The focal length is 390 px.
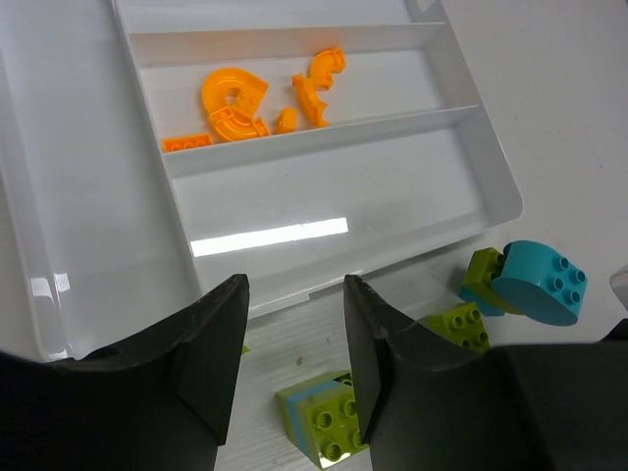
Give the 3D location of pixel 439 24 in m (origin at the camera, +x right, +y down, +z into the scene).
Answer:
(0.106, -0.188, 0.329)

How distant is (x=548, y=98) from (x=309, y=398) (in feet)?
1.324

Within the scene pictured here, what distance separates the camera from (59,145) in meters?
0.231

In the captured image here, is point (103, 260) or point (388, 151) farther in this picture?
point (388, 151)

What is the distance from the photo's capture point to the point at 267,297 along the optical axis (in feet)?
0.840

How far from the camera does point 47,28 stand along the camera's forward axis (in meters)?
0.243

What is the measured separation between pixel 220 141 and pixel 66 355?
0.160m

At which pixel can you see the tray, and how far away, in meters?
(412,186), 0.318 meters

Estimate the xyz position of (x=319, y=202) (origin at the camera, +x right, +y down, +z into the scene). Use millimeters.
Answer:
(2, -28, 284)

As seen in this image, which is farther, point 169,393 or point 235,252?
point 235,252

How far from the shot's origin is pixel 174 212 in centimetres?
23.1

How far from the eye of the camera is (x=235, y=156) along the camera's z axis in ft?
0.833

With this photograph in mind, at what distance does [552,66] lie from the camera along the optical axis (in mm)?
426

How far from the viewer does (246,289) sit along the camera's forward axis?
0.146m

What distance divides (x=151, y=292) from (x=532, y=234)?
0.331 m

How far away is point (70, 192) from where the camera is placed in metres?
0.228

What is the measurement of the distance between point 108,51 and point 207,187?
0.368ft

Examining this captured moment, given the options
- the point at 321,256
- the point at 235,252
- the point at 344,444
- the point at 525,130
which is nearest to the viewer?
the point at 344,444
